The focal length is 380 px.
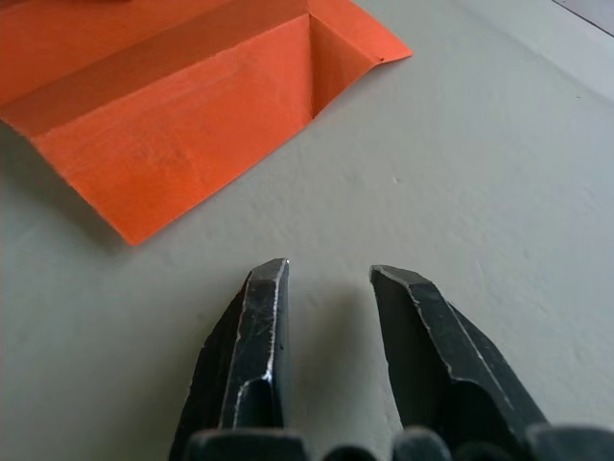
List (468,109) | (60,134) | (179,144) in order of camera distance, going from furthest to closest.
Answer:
(468,109) > (179,144) > (60,134)

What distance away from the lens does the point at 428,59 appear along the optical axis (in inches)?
6.45

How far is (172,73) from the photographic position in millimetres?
110

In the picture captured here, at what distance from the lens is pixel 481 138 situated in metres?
0.148

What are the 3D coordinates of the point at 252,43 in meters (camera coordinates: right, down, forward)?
(-0.019, -0.062, 0.126)

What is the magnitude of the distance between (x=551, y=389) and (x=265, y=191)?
0.102 metres

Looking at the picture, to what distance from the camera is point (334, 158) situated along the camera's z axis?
0.439ft

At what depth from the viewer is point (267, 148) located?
0.133 metres

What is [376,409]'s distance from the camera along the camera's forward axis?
92 millimetres

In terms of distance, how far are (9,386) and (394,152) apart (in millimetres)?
131

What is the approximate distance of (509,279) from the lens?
0.394ft

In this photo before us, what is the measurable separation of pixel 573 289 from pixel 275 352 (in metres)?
0.109

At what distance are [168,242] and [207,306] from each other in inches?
0.91

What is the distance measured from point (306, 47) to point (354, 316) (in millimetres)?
100

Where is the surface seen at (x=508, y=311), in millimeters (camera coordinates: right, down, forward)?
(62, 26, 114)

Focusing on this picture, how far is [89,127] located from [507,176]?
0.139 m

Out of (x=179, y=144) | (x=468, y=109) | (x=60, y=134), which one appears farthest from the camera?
(x=468, y=109)

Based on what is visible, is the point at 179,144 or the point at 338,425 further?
the point at 179,144

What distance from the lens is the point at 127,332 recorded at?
0.310 ft

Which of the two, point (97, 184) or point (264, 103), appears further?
point (264, 103)

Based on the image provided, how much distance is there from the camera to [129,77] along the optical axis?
0.111 metres

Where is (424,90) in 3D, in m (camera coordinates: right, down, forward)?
(0.049, -0.057, 0.156)

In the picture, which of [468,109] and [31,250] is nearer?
[31,250]
